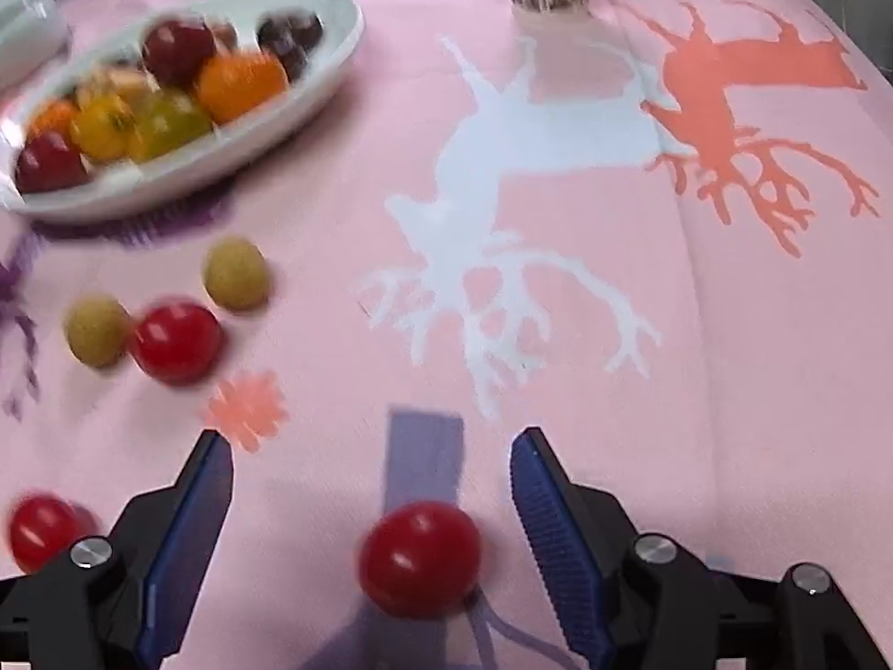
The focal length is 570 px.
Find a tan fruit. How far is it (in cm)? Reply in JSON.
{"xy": [236, 275], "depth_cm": 20.4}
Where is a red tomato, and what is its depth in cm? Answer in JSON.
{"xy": [420, 553], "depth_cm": 12.3}
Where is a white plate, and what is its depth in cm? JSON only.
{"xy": [124, 187], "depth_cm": 22.6}
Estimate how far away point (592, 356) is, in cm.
17.1
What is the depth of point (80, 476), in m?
0.178
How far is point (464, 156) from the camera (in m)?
0.245
